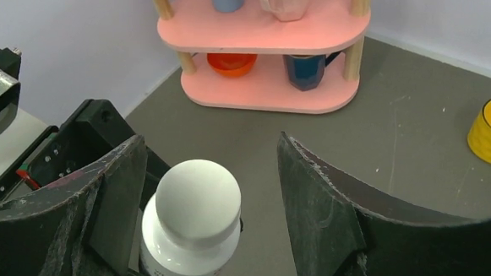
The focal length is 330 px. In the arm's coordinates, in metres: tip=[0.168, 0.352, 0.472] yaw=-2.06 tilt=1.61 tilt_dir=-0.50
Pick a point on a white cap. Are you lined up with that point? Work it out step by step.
White cap: at (199, 194)
Going straight down, the gripper lands at: (218, 156)
Gap right in the picture ≈ -0.008 m
Gap up in the picture ≈ -0.019 m
Picture right, in the arm's axes = (cos(yaw), sin(yaw)) = (cos(-2.06), sin(-2.06)) = (-0.470, -0.883)
Picture up, in the arm's axes = (-sin(yaw), cos(yaw)) = (0.883, -0.470)
Move = gap right × picture right + gap up × picture up = -0.008 × (-0.470, -0.883) + (-0.019) × (0.883, -0.470) = (-0.013, 0.016) m
Target = tip + move = (0.168, 0.352) + (-0.013, 0.016) = (0.155, 0.368) m
Length of the move = √((-0.013)² + 0.016²) = 0.021 m
Lined up (within 0.02 m)? 0.021 ≥ 0.02, so no
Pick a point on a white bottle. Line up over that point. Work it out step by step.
White bottle: at (191, 228)
Going straight down, the gripper lands at: (218, 156)
Gap right in the picture ≈ -0.012 m
Gap up in the picture ≈ -0.033 m
Picture right, in the arm's axes = (cos(yaw), sin(yaw)) = (cos(-2.06), sin(-2.06)) = (-0.470, -0.883)
Picture up, in the arm's axes = (-sin(yaw), cos(yaw)) = (0.883, -0.470)
Move = gap right × picture right + gap up × picture up = -0.012 × (-0.470, -0.883) + (-0.033) × (0.883, -0.470) = (-0.023, 0.026) m
Target = tip + move = (0.168, 0.352) + (-0.023, 0.026) = (0.145, 0.378) m
Length of the move = √((-0.023)² + 0.026²) = 0.035 m
Already lined up (within 0.02 m)? 0.035 ≥ 0.02, so no
